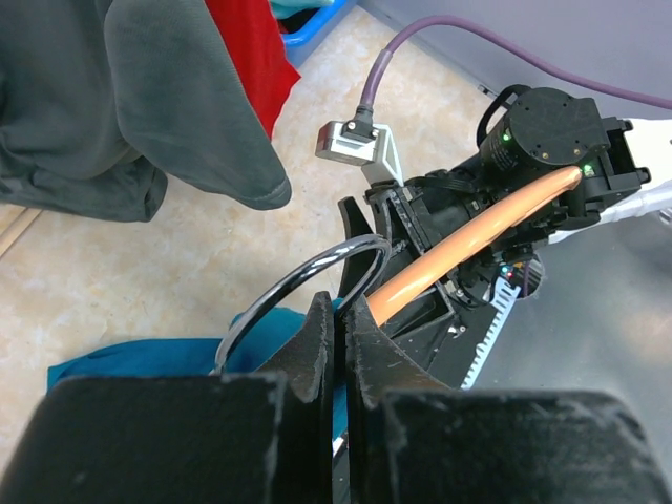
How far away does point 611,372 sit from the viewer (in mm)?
614

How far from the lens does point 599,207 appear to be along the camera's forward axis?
1.021ft

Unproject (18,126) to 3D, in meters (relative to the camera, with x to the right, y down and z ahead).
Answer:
(-0.410, -0.160, 0.514)

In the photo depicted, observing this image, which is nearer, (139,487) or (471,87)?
(139,487)

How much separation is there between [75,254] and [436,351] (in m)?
0.499

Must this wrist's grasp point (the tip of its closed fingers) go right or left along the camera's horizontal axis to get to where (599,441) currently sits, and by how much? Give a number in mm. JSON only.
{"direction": "right", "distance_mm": 19}

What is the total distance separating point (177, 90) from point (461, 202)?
210 mm

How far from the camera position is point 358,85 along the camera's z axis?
2.179 feet

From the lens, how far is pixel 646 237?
68.9 cm

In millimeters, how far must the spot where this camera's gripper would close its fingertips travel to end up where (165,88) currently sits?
183

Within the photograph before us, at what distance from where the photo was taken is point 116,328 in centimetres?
51.3

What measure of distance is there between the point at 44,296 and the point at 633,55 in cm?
86.5

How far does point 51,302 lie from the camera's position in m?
0.506

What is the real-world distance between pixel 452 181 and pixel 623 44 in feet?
1.586

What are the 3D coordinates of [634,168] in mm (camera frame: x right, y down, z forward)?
(212, -61, 293)

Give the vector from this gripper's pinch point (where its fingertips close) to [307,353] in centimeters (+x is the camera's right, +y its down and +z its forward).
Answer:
(-0.9, 0.4, -5.7)

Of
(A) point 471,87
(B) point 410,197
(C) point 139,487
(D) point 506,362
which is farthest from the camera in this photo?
(A) point 471,87

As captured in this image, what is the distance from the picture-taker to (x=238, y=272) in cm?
55.7

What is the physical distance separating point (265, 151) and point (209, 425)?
0.254 meters

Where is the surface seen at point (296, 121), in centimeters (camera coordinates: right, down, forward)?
(-6.9, -20.1, 62.9)

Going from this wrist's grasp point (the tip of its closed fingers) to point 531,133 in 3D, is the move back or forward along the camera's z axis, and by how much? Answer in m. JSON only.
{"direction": "forward", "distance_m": 0.108}

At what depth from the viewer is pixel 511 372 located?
587 millimetres

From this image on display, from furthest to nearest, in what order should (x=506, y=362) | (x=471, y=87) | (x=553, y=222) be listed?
(x=471, y=87) > (x=506, y=362) > (x=553, y=222)

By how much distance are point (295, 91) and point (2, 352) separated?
522mm

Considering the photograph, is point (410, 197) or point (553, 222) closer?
point (410, 197)

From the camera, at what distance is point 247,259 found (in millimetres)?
564

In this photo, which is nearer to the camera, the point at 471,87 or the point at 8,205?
the point at 8,205
